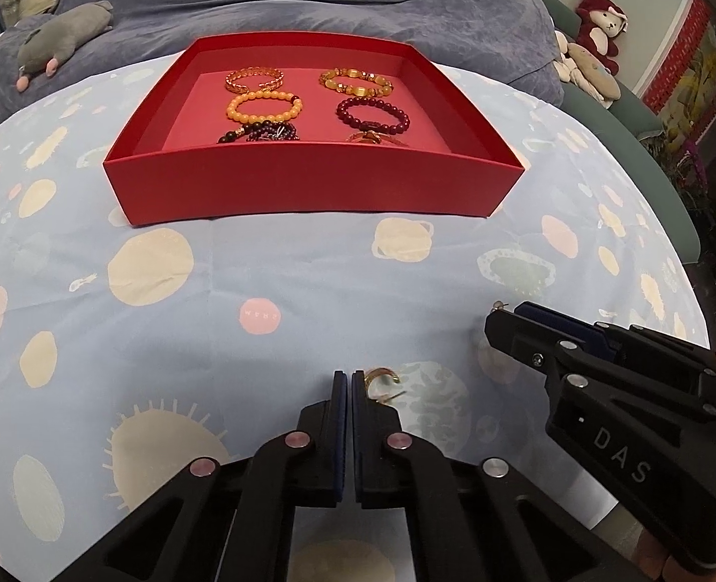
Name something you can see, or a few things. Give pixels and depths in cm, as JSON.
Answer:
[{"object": "planet-print tablecloth", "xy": [298, 273], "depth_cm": 15.6}, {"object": "pink disc", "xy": [261, 316], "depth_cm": 14.1}]

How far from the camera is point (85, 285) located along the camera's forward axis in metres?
0.124

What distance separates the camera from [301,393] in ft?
0.419

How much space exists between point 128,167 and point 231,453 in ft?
0.469

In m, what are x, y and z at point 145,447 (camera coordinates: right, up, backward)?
(-0.093, -0.068, -0.098)

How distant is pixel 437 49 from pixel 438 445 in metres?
1.018

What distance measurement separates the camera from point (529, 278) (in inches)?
7.51

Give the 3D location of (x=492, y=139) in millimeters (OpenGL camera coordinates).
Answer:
(99, 111, -190)

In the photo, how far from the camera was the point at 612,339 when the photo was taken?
0.103 metres

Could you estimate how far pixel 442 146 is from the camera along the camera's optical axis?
244mm

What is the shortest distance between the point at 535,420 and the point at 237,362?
0.527 ft

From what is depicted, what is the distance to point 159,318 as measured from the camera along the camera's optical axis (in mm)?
128

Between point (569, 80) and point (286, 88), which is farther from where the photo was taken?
point (569, 80)

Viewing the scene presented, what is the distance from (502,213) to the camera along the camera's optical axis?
21.7cm

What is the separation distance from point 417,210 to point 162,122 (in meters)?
0.203

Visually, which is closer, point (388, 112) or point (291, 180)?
point (291, 180)

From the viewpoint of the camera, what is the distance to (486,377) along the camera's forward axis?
0.149 metres

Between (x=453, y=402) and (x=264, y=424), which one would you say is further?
(x=453, y=402)
